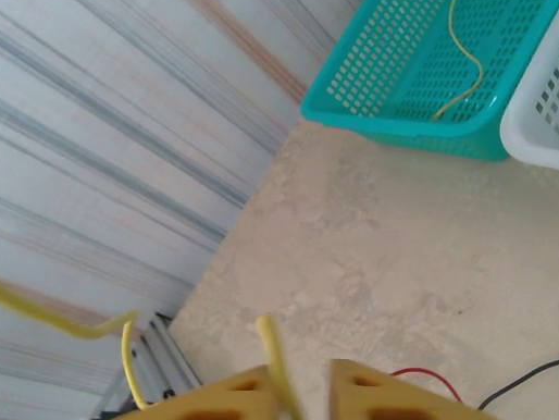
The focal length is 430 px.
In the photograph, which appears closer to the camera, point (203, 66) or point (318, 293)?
point (318, 293)

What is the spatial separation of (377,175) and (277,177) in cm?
20.2

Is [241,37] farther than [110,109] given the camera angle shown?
Yes

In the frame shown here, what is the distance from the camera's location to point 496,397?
0.323 m

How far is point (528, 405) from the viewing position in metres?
0.305

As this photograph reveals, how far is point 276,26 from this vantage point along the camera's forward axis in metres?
0.744

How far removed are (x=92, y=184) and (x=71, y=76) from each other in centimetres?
15.4

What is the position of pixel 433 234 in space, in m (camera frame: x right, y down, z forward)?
(0.160, 0.025, 0.437)

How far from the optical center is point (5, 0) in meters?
0.558

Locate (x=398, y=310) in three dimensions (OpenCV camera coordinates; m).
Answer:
(0.120, 0.102, 0.423)

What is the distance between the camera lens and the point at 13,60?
576 millimetres

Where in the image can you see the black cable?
(523, 378)

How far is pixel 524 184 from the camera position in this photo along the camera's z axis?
1.283ft

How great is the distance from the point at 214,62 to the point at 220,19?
0.067 metres

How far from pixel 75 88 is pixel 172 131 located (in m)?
0.147

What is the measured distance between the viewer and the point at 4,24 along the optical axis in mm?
563

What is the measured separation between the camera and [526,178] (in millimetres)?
392
